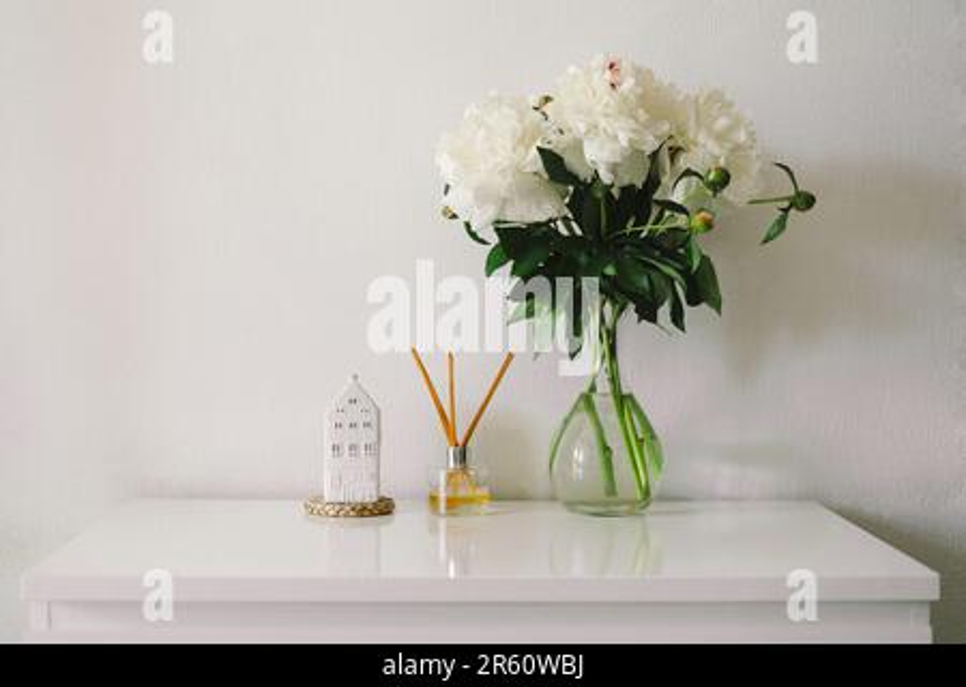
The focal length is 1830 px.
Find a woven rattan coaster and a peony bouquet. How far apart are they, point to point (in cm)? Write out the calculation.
Woven rattan coaster: at (348, 507), depth ≈ 187.5 cm
Peony bouquet: at (608, 220), depth ≈ 183.4 cm
Gap across the image ≈ 39.3 cm
Depth gap = 187.5 - 183.4 = 4.1 cm
Straight-line distance = √(gap across the image² + depth gap²) = √(39.3² + 4.1²) = 39.5 cm
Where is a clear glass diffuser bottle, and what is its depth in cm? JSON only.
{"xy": [458, 486], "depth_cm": 190.1}
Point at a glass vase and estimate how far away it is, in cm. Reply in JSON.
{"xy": [606, 445], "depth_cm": 186.6}
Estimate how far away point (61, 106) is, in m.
1.993
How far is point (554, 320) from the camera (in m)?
1.875
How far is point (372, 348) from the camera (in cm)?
199.9
